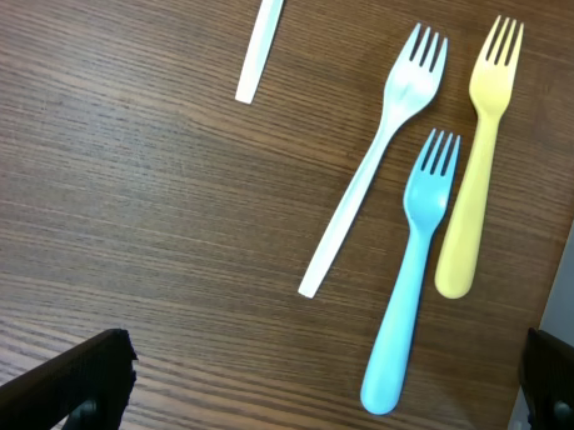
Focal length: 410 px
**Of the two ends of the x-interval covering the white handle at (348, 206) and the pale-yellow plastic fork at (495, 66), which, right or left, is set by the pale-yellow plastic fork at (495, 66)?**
Right.

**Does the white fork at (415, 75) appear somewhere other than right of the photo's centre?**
No.

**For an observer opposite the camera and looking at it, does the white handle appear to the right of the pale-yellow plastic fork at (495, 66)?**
Yes.

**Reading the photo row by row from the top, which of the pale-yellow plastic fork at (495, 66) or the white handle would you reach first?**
The pale-yellow plastic fork.

